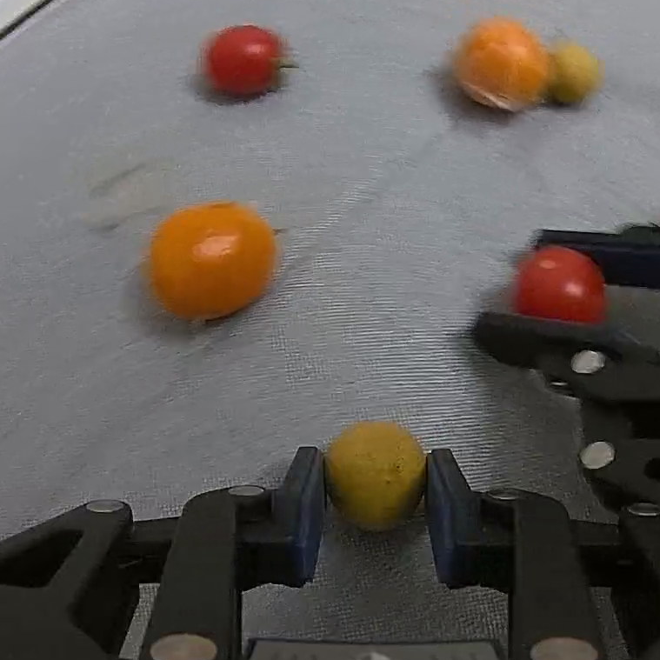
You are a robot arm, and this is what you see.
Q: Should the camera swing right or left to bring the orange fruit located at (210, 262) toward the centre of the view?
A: Left
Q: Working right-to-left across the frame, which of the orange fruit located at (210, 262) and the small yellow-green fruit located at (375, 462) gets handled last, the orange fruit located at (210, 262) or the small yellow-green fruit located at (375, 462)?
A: The orange fruit
